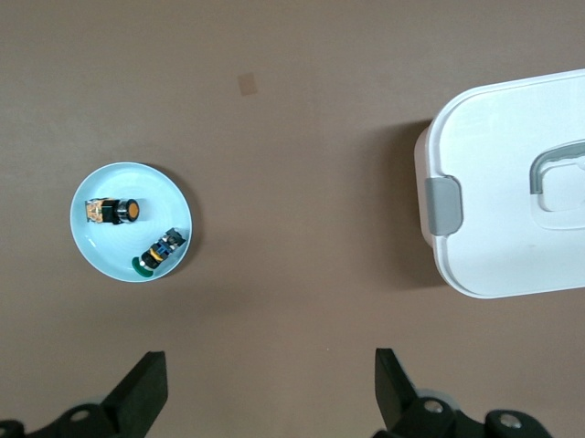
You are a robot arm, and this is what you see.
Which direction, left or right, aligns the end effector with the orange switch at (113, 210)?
Left

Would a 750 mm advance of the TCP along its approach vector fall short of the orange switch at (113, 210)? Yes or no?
No

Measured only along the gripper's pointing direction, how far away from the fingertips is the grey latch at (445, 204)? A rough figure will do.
22 cm

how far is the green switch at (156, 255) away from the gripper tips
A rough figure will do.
40 cm

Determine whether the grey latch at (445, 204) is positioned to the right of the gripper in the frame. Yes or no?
Yes

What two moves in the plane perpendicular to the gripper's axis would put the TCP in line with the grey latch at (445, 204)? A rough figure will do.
Right 17 cm and up 6 cm

